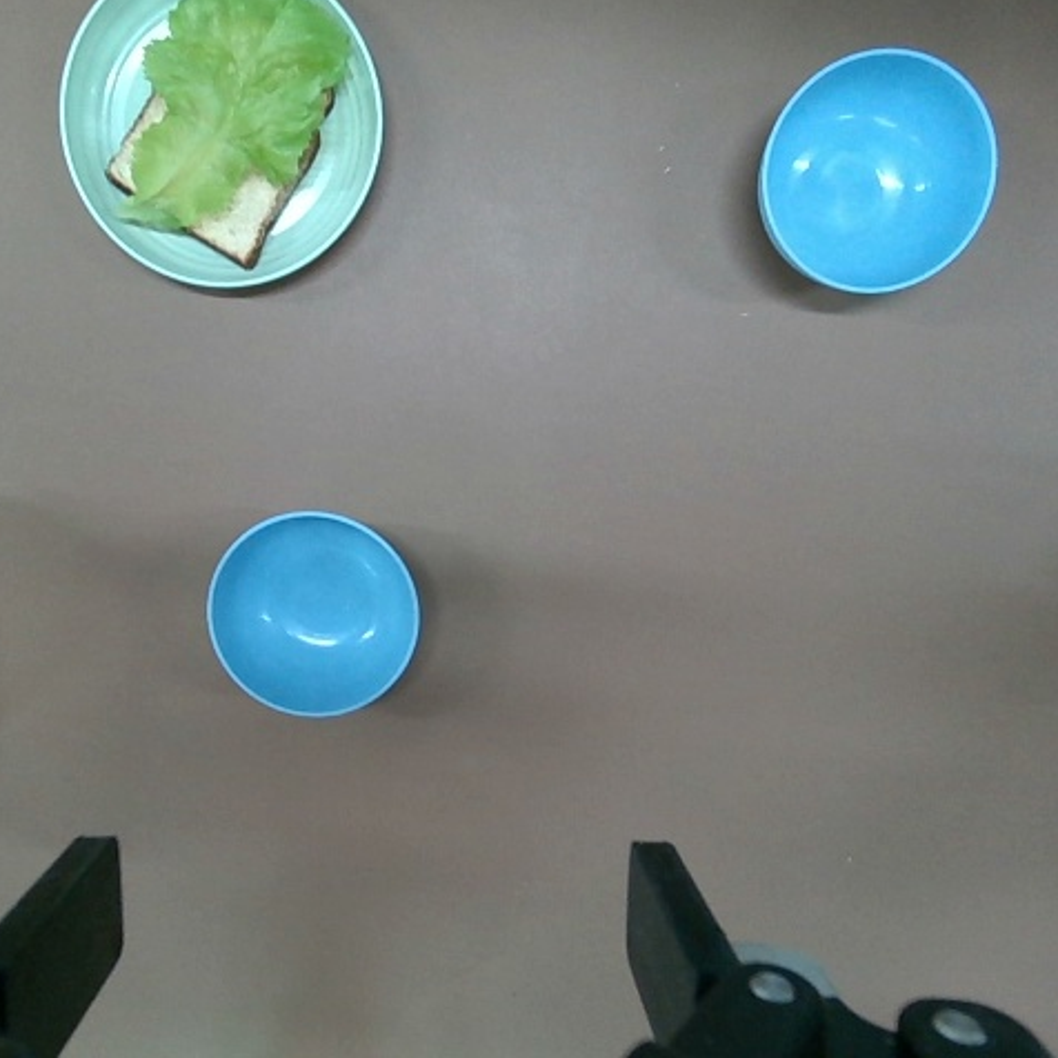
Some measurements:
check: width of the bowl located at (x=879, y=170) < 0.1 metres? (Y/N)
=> N
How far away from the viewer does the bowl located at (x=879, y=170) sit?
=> 52.7 centimetres
